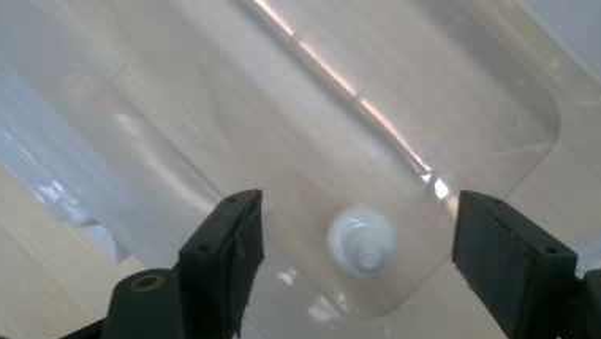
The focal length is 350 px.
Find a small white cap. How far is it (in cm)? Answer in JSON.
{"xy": [361, 233], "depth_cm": 20.3}
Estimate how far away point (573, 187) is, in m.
0.203
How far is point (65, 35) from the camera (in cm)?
20.3
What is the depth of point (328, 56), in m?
0.203
